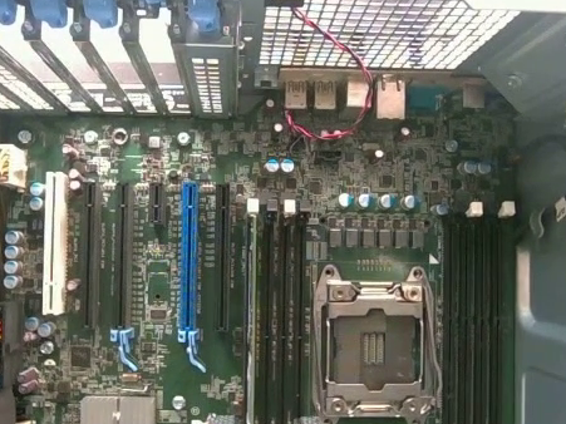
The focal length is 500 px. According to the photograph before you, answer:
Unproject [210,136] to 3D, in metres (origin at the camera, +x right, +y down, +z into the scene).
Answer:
(-0.046, -0.048, 0.315)

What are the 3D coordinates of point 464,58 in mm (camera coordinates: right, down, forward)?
(97, -82, 280)

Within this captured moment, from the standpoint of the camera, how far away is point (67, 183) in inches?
11.70

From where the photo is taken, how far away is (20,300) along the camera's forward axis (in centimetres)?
29.1

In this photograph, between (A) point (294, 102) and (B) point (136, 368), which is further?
(A) point (294, 102)

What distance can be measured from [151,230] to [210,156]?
6.0 cm

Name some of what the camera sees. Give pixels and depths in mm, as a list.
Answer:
- board [369,154]: 323 mm

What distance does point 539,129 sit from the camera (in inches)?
12.11

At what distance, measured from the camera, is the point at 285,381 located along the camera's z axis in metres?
0.300

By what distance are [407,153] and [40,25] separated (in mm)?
222

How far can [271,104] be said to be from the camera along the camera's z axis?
1.014 ft

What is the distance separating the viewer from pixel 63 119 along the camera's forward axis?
30.7 cm

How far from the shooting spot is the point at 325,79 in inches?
11.91

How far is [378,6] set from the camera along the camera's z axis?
0.727 ft

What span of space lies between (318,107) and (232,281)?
0.119 metres

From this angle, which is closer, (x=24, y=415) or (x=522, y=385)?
(x=24, y=415)

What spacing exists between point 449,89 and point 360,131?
58 millimetres
